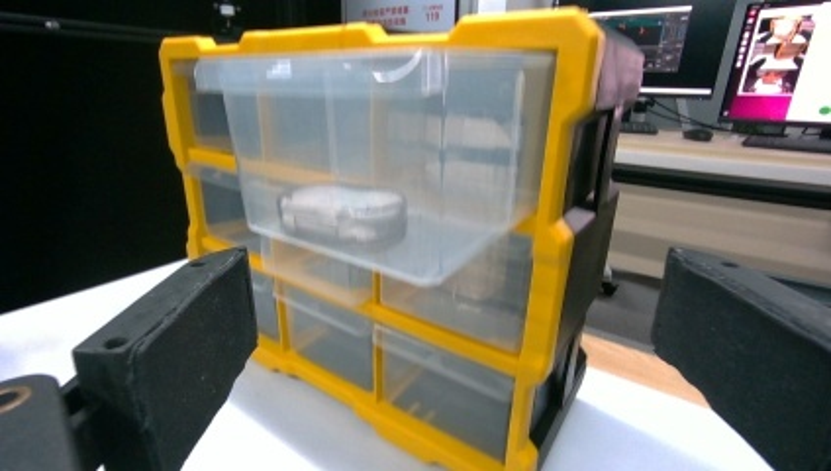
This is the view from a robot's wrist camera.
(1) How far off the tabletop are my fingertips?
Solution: The drop is 23.0 cm.
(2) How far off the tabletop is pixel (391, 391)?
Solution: It's 4.0 cm up.
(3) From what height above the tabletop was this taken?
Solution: It's 27.1 cm up.
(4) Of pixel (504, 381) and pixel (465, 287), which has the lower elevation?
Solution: It's pixel (504, 381).
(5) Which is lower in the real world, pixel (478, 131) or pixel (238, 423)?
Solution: Pixel (238, 423) is lower.
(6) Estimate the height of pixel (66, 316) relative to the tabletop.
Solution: It's 0.0 cm up.
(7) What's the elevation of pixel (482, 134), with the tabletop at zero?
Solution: Its height is 25.4 cm.
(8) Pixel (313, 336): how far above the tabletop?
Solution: Its height is 5.6 cm.
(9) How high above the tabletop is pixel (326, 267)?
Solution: Its height is 13.6 cm.
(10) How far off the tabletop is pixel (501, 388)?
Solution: Its height is 9.6 cm.
